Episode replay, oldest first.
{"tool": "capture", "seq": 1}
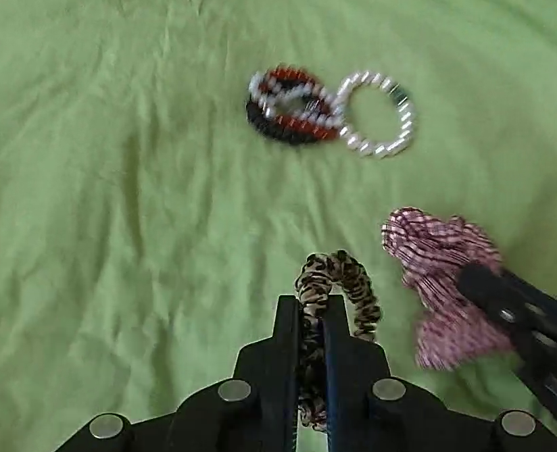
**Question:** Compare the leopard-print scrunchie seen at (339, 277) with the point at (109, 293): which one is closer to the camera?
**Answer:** The leopard-print scrunchie seen at (339, 277).

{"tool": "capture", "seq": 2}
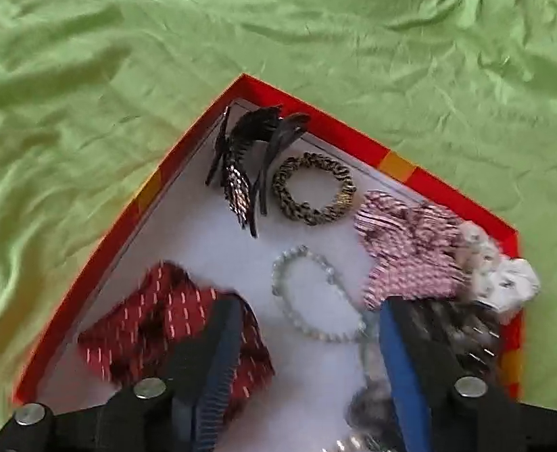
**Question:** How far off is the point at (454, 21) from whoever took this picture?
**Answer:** About 48.1cm.

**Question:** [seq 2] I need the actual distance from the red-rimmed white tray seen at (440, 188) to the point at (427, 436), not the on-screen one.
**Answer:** About 26.9cm.

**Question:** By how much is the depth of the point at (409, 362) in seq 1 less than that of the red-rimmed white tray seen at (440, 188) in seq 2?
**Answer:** 11.3cm.

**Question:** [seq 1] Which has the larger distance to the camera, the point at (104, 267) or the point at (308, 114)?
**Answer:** The point at (308, 114).

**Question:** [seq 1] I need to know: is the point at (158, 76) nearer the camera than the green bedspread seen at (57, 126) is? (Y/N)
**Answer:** N.

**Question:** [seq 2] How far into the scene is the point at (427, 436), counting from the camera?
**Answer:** About 6.7cm.

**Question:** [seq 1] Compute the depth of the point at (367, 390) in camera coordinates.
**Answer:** About 7.6cm.

